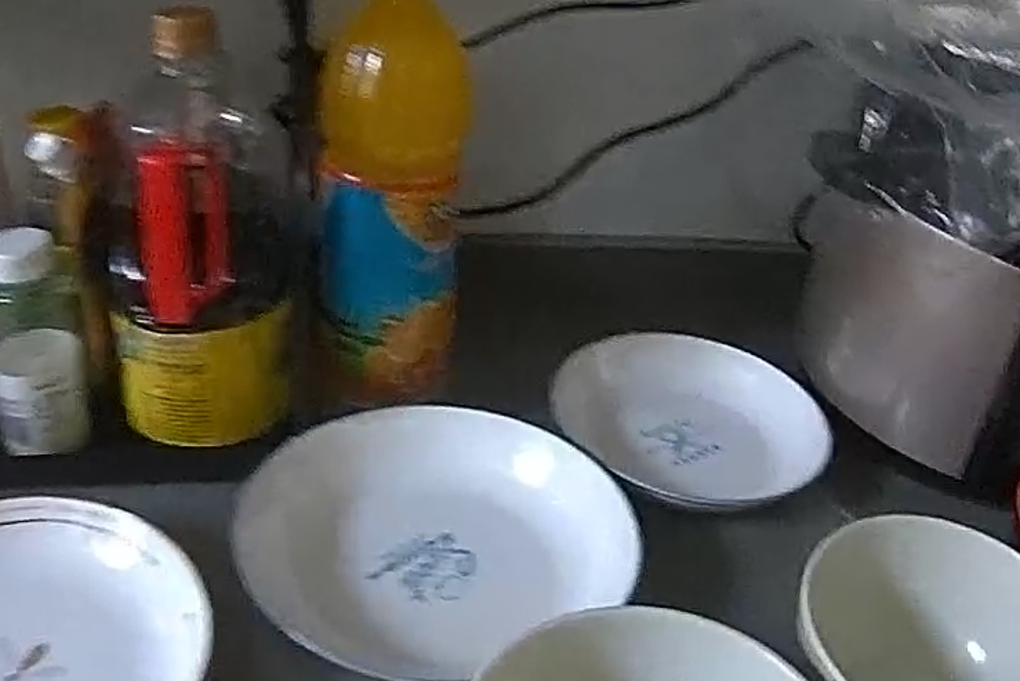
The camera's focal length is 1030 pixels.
The answer for where the large white plate near (x=435, y=555) is vertically in the image relative to the orange juice bottle is down.
Along the image's vertical axis, the small white plate near (x=690, y=424) is displaced from the large white plate near (x=435, y=555) in this direction: up.
The horizontal direction the orange juice bottle must move in the image to reach the small white plate near (x=690, y=424) is right.
From the flower-pattern plate near (x=7, y=638), the spot where the orange juice bottle near (x=394, y=183) is lies, in the camera's frame, 19 cm right, 24 cm up and 6 cm forward.
If the large white plate near (x=435, y=555) were picked up and set down at the flower-pattern plate near (x=7, y=638), it would have traveled across the image to the left.
